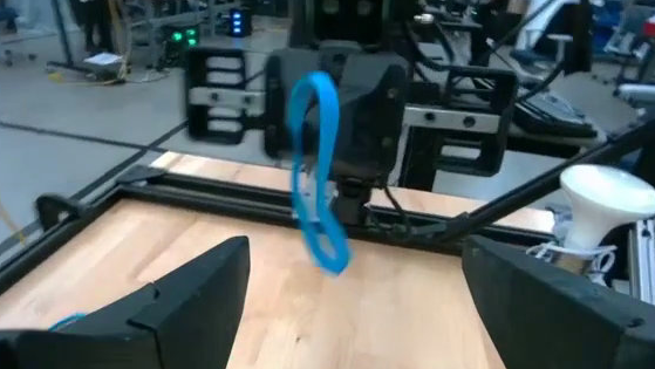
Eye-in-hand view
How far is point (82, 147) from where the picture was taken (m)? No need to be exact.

I'd estimate 2.54 m.

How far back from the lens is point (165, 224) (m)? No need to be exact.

Close to 0.55 m.

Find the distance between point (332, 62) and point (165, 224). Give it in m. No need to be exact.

The distance is about 0.44 m.

